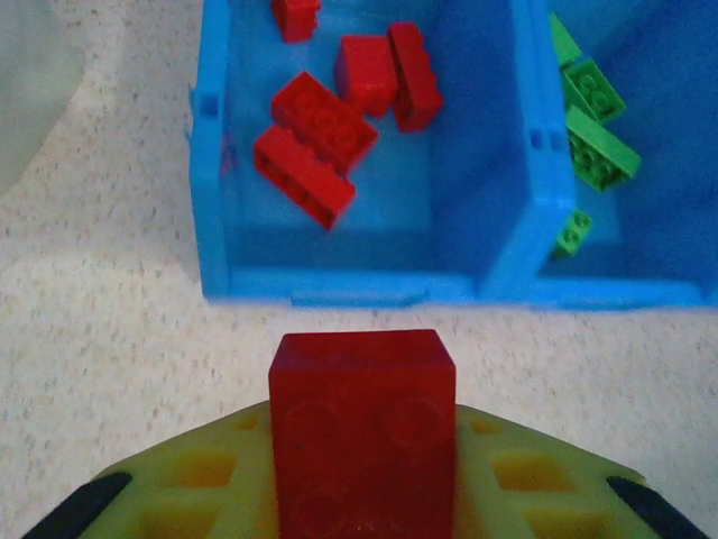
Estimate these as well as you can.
What's the real length of the red rectangular plastic brick @ (290,165), longest dimension?
6.5 cm.

Compare the depth of the red lego @ (362,404) and the red rectangular plastic brick @ (290,165); which is closer to the camera?
The red lego.

How far is the green plastic brick @ (589,90) from me, looking through this camera?
32.3 cm.

